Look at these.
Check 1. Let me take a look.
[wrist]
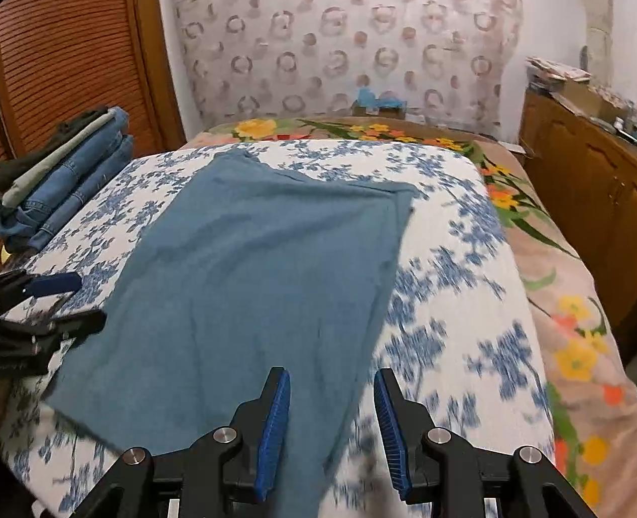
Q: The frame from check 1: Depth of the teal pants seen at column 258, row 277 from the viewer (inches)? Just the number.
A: 8.3
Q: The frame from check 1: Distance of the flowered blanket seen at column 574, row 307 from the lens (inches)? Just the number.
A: 19.2
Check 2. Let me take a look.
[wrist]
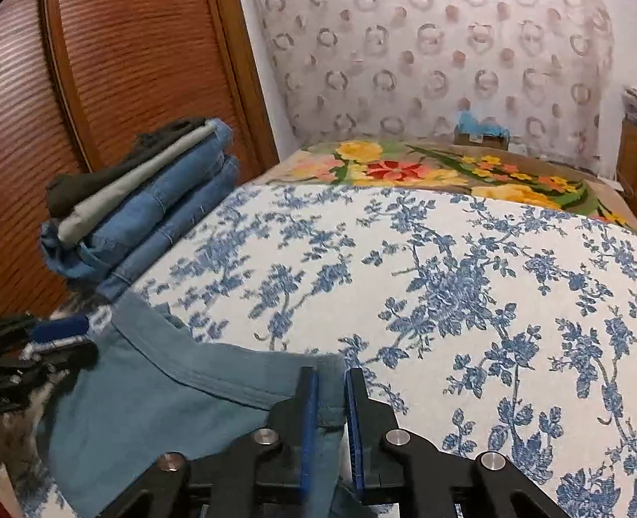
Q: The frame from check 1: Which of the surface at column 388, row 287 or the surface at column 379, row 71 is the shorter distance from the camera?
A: surface at column 388, row 287
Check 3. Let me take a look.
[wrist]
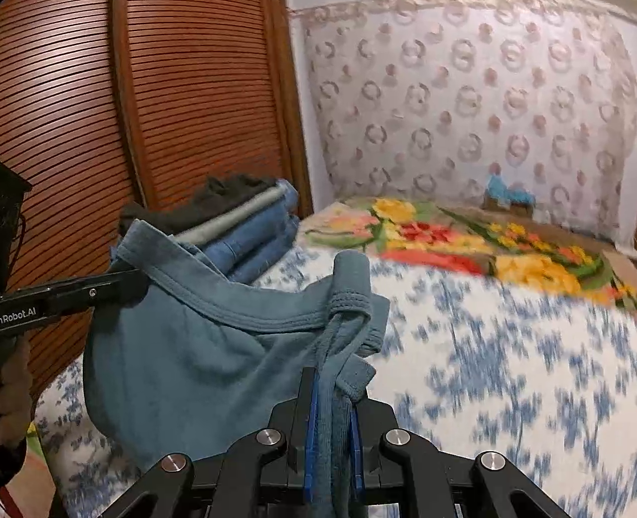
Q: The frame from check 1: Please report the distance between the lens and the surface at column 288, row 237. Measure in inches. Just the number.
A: 9.4
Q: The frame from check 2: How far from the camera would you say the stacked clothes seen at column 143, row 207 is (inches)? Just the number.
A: 12.2
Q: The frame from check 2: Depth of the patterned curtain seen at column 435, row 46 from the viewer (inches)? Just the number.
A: 56.7
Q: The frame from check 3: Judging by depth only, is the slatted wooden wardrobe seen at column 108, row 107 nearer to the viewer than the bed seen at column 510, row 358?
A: No
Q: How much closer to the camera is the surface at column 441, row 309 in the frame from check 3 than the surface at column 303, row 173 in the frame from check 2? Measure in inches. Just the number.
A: 33.1
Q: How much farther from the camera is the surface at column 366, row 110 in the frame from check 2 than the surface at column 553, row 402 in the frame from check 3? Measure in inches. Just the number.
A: 66.4
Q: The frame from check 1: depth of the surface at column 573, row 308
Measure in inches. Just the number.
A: 19.1
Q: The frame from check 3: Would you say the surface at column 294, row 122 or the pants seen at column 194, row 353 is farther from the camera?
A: surface at column 294, row 122
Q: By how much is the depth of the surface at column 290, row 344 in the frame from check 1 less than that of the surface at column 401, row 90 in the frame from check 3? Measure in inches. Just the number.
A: 63.6
